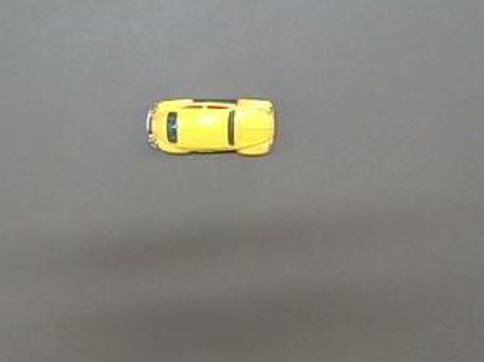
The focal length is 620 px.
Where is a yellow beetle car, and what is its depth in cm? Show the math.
Pixel: (209, 128)
Endpoints: (146, 128), (274, 128)
Size in the image = 274 - 146 = 128 px
Physical size ~ 10.9 cm
Depth = focal length * physical size / size in the image = 620 * 10.9 / 128 = 52.8 cm
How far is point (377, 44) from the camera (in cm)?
53.2
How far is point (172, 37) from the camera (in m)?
0.530
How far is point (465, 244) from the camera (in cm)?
56.3
